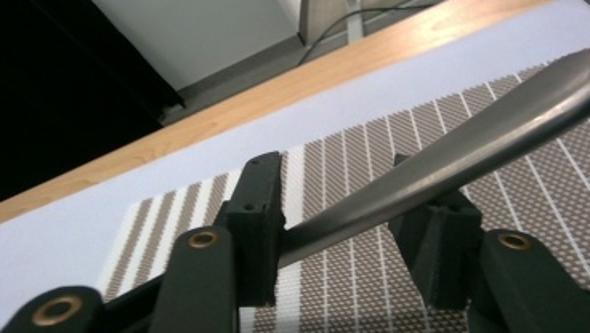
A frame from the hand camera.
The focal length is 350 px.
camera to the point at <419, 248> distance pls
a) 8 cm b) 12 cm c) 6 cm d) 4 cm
a
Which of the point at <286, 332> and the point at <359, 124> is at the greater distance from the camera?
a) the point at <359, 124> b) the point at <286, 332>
a
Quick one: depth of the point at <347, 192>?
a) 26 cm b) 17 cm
b
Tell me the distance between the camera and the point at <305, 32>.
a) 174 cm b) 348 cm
a
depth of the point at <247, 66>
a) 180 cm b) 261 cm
a
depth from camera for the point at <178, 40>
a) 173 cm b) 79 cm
a
